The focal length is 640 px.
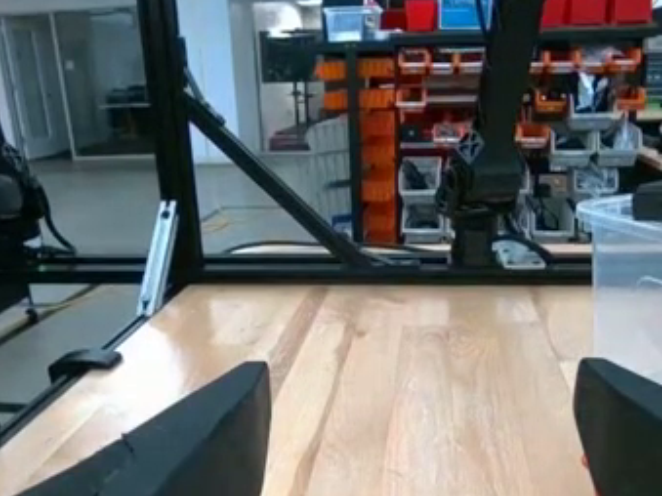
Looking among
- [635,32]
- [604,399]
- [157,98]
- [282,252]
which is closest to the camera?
[604,399]

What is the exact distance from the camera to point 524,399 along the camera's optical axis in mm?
485

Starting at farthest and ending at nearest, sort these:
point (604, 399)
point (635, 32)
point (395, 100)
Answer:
point (395, 100), point (635, 32), point (604, 399)

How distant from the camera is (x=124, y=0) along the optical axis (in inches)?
181.12

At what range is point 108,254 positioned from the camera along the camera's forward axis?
2.822 ft

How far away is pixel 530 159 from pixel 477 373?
188.5 centimetres

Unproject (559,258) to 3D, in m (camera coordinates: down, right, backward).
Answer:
(0.013, 0.282, -0.766)

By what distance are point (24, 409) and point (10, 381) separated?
7.240ft

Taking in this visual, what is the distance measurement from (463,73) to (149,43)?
6.530 ft

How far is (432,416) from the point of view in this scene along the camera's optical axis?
471 mm

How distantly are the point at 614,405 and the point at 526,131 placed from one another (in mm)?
2277

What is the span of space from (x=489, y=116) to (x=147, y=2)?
0.40 meters

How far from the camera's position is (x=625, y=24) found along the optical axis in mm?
1998

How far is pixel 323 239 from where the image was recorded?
768 mm

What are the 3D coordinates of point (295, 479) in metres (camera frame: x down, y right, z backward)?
(0.151, -0.023, -0.406)

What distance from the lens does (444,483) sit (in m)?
0.39

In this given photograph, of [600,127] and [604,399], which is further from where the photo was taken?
[600,127]

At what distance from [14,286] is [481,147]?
2.016 ft

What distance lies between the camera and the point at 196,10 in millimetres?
4745

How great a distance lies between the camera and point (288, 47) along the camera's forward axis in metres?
4.30

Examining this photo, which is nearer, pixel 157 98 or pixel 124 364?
pixel 124 364

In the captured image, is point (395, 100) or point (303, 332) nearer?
point (303, 332)

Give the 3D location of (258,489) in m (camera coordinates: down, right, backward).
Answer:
(0.037, -0.011, -0.097)
